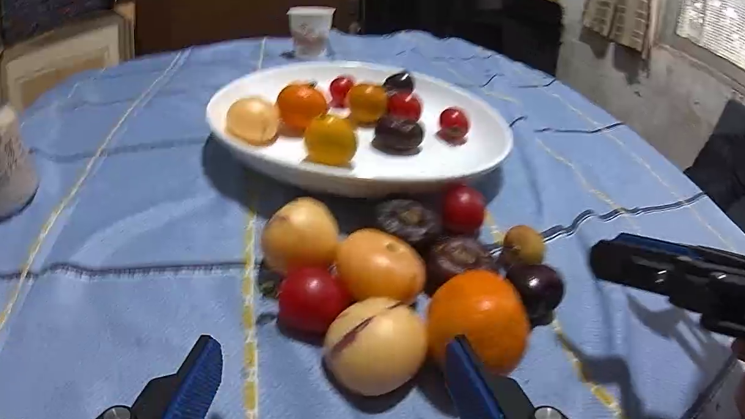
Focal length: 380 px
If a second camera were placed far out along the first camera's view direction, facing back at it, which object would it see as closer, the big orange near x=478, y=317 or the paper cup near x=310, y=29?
the paper cup

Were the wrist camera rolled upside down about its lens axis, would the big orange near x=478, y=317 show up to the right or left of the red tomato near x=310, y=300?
left

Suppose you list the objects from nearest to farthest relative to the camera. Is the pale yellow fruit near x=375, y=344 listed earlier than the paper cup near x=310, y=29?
yes

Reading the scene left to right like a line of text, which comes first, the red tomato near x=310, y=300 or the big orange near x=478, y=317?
the red tomato

